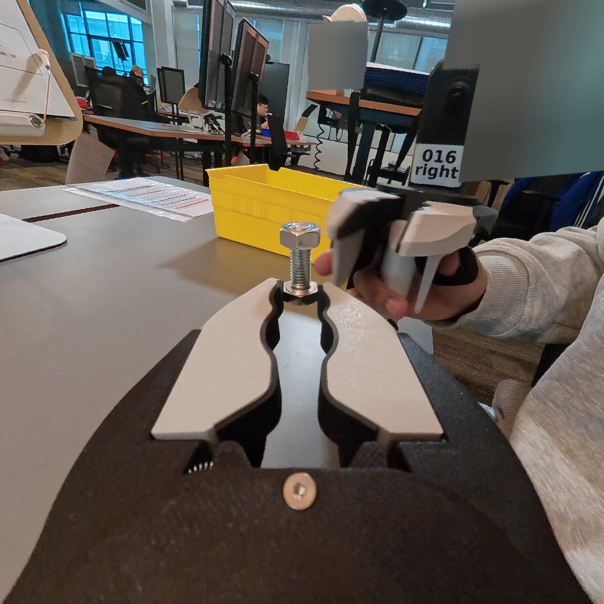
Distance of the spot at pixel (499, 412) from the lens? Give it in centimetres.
32.6 centimetres
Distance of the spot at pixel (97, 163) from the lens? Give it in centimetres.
228.9 centimetres
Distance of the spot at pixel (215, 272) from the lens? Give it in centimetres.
37.1 centimetres
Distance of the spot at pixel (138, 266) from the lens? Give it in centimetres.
35.3 centimetres
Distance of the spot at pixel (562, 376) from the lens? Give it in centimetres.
20.9 centimetres
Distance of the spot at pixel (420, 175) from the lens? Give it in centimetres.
22.3 centimetres
